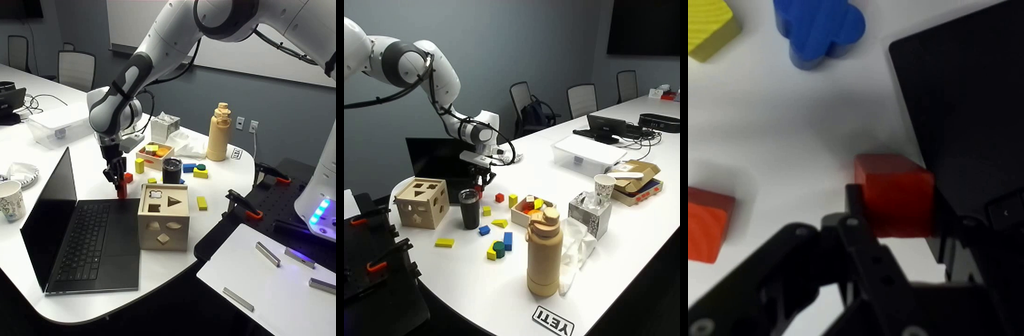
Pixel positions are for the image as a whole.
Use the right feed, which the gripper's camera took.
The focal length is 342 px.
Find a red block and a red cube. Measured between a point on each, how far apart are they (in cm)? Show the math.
Red block: pixel (898, 207), depth: about 14.6 cm
Red cube: pixel (690, 229), depth: about 16.9 cm
Offset across the image: about 9.9 cm
Depth offset = 16.9 - 14.6 = 2.3 cm
Total distance = sqrt(offset across the image^2 + depth offset^2) = sqrt(9.9^2 + 2.3^2) = 10.2 cm
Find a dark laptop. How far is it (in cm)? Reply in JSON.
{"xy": [984, 107], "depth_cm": 20.4}
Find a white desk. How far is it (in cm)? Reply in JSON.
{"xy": [792, 186], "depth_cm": 20.3}
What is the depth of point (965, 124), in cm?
20.4
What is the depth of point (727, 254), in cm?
20.5
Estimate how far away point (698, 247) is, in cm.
17.1
